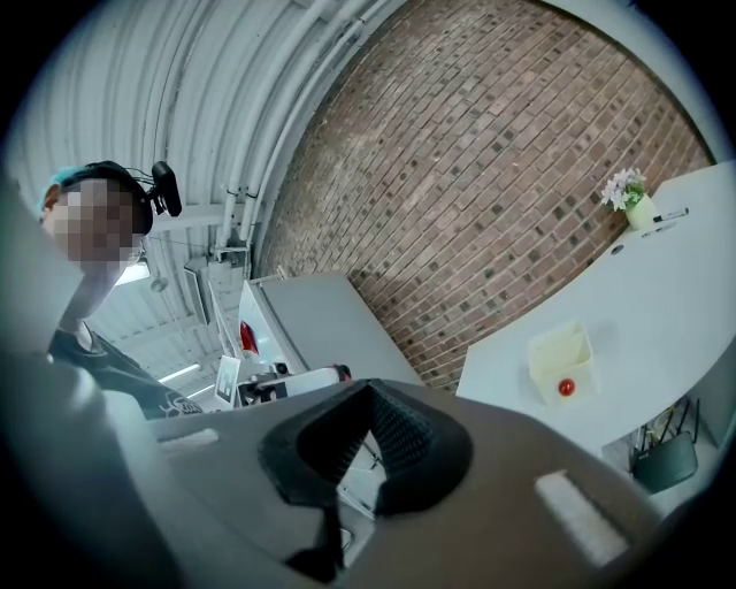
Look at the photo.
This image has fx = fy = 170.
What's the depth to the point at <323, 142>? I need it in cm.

92.7 cm

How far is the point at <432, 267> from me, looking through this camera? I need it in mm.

765 mm

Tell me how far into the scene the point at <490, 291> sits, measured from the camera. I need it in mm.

641 mm

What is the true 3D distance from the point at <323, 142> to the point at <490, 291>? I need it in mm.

1327 mm

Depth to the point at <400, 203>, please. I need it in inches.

30.4 in

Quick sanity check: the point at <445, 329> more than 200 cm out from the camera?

no

